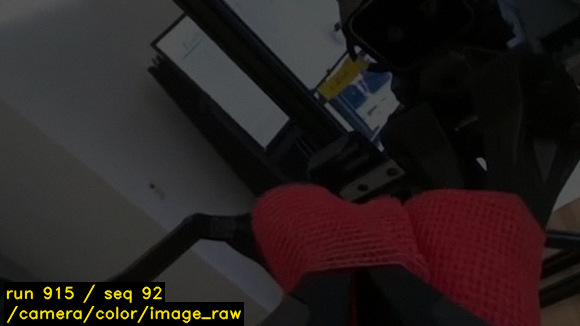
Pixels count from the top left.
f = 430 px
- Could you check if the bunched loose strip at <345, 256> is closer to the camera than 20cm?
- Yes
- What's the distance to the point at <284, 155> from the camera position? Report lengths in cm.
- 279cm
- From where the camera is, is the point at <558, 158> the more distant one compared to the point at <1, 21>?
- No
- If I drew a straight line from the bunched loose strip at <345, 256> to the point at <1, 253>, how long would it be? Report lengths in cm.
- 386cm
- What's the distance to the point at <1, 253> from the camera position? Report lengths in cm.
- 323cm
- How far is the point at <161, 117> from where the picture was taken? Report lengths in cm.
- 320cm
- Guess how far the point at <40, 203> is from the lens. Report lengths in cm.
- 289cm
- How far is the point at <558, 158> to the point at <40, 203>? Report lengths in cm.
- 326cm
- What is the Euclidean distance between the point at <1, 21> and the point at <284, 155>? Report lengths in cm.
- 201cm
